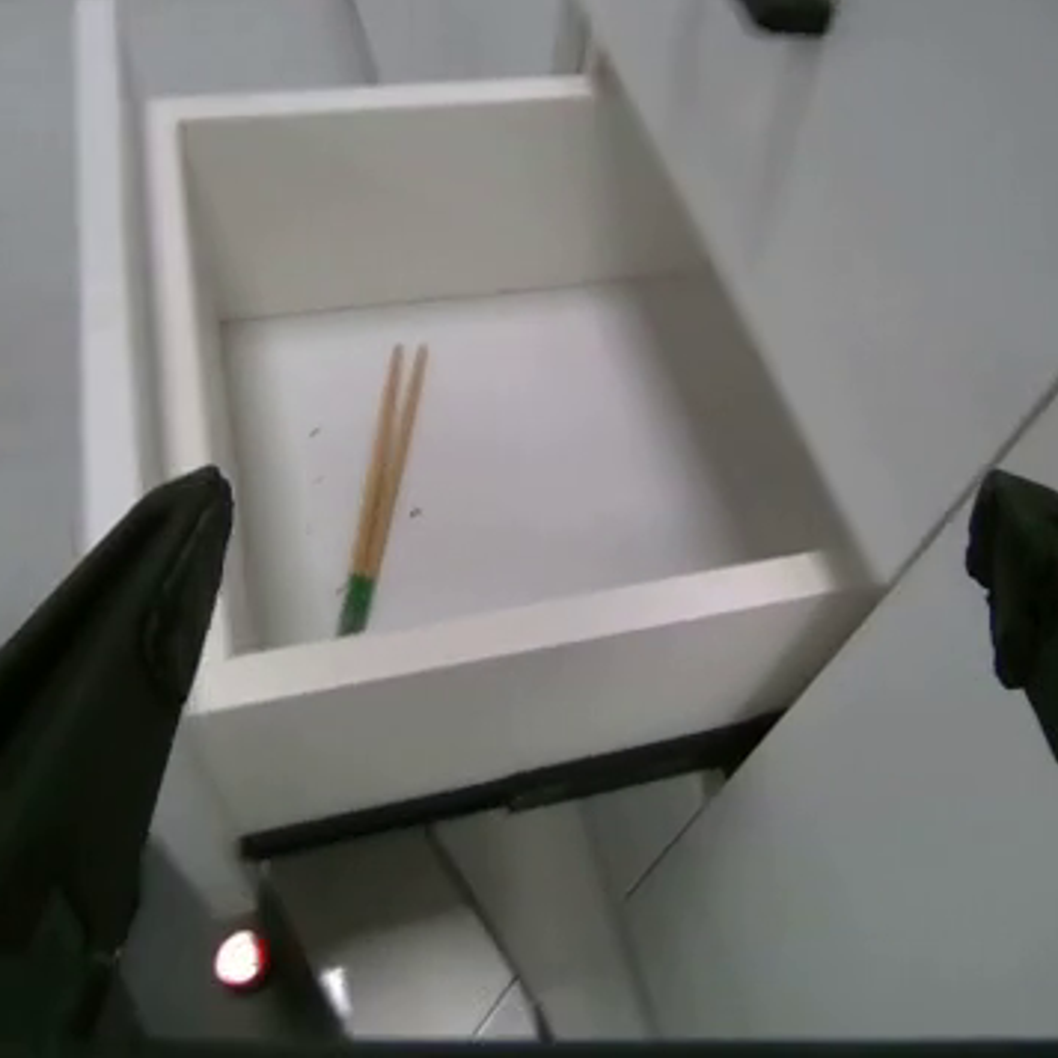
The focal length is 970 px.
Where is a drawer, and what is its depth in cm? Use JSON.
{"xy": [349, 182], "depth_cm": 50.1}
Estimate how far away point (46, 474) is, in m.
0.882
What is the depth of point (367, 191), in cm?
50.7
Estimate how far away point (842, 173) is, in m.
0.285
